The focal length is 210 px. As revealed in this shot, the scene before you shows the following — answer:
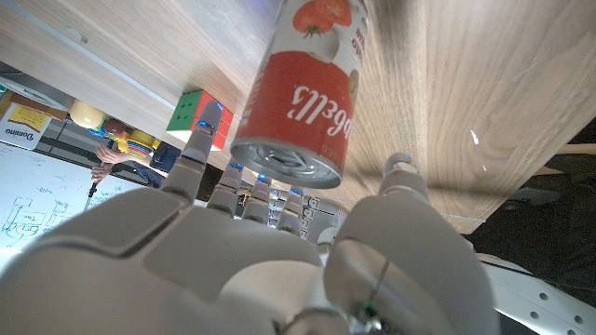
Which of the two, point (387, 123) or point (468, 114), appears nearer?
point (468, 114)

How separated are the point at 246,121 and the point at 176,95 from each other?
26.0 centimetres

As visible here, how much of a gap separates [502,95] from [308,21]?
159 mm

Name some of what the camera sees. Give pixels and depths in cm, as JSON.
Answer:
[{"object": "can", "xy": [303, 88], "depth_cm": 9.8}]

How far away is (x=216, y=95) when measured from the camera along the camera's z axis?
0.894 ft

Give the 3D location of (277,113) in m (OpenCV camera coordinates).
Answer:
(-0.007, -0.026, 0.096)

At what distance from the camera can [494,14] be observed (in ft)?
0.37

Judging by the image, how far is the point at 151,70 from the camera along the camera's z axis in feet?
0.85

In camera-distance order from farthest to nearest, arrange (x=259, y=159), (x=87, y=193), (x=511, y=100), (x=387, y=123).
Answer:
1. (x=87, y=193)
2. (x=387, y=123)
3. (x=511, y=100)
4. (x=259, y=159)

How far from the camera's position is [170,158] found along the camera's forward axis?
2.352 feet

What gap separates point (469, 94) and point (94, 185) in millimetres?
1824

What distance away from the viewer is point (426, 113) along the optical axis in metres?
0.20

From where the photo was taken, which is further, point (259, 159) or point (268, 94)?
point (259, 159)

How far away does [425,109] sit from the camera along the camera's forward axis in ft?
0.63

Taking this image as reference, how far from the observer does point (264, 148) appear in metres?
0.11

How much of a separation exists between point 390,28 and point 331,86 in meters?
0.07

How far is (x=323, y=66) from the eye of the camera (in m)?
0.10

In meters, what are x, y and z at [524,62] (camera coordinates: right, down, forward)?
(0.147, -0.065, 0.131)
